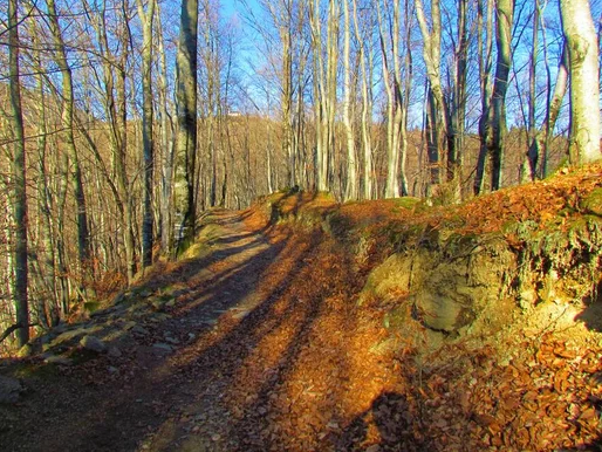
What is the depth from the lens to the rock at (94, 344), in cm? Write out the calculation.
Edge pixels: (79, 341), (107, 348)
Real size across the line of sight ≈ 31.9 cm
Size in the image = √((107 − 79)² + (348 − 341)²) = 29 px
Focal length ≈ 410 px
Distance = focal length × real size / size in the image = 410 × 31.9 / 29 = 451.0 cm
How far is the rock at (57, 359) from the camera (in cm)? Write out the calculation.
Edge pixels: (43, 358), (72, 361)
Real size across the line of sight ≈ 30.0 cm
Size in the image = √((72 − 43)² + (361 − 358)²) = 29 px
Distance = focal length × real size / size in the image = 410 × 30.0 / 29 = 424.1 cm
